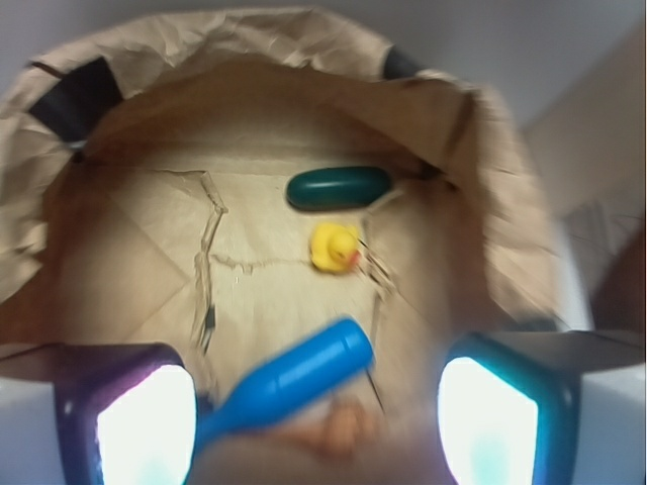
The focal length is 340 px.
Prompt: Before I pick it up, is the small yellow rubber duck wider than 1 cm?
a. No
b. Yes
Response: b. Yes

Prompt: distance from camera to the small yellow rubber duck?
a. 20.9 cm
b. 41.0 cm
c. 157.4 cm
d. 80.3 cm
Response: a. 20.9 cm

